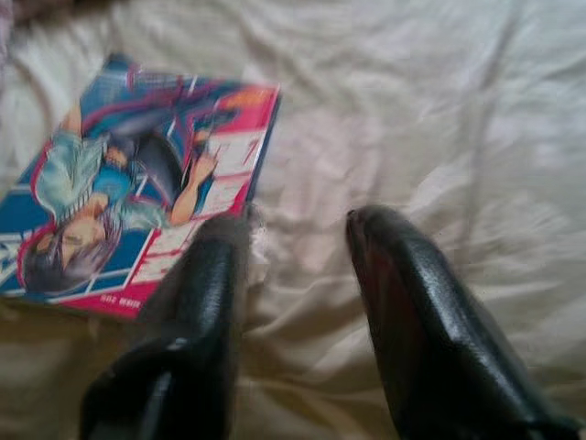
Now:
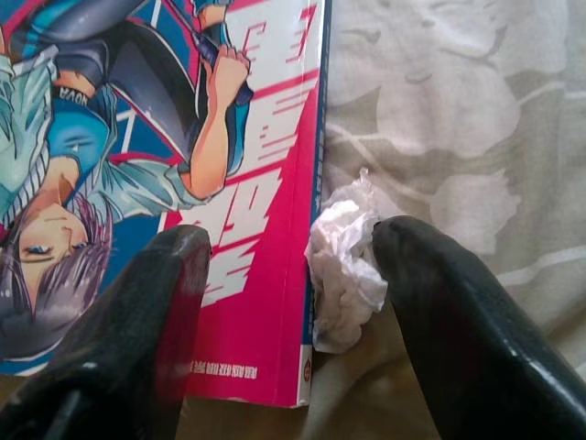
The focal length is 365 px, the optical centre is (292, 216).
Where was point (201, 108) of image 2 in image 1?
[185, 180]
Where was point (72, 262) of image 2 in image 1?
[93, 247]
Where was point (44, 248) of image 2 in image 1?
[78, 238]
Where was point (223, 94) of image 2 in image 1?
[199, 175]
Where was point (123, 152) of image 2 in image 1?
[136, 196]
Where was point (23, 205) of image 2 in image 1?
[70, 214]
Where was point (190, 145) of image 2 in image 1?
[175, 197]
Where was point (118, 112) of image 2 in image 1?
[138, 175]
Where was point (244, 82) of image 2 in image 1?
[212, 171]
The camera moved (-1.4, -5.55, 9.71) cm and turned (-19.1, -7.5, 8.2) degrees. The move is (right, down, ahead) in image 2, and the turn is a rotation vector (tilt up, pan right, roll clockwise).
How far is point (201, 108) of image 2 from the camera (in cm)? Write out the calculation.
Match in image 1: (185, 180)
Lens distortion: small
With the camera's turn undone = (185, 180) rotated by (19.1, 7.5, -8.2) degrees = (215, 65)
Shift in y = 65 - 108 = -43 px
Pixels from centre = 65 - 216 = -151 px
Depth = (focal length * move down - pixels from centre * move ahead) / shift = (365 * (-5.55) - (-151) * 9.71) / (-43) = (-2025.75 - (-1466.21)) / (-43) = -559.54 / (-43) = 13.0 cm
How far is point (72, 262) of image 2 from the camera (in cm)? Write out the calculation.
Match in image 1: (93, 247)
Lens distortion: small
With the camera's turn undone = (93, 247) rotated by (19.1, 7.5, -8.2) degrees = (146, 149)
Shift in y = 149 - 262 = -113 px
Pixels from centre = 149 - 216 = -67 px
Depth = (focal length * move down - pixels from centre * move ahead) / shift = (365 * (-5.55) - (-67) * 9.71) / (-113) = (-2025.75 - (-650.57)) / (-113) = -1375.18 / (-113) = 12.2 cm
